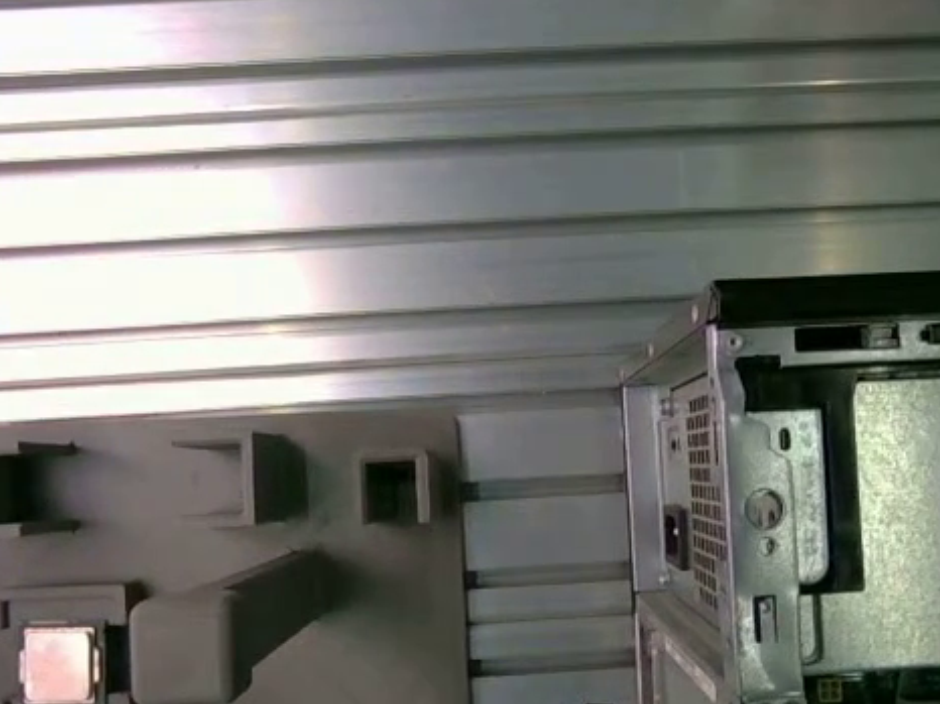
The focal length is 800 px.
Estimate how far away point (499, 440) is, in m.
0.366
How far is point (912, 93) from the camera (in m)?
0.374
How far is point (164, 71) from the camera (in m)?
0.369
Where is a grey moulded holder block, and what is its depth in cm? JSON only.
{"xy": [251, 475], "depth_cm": 31.9}
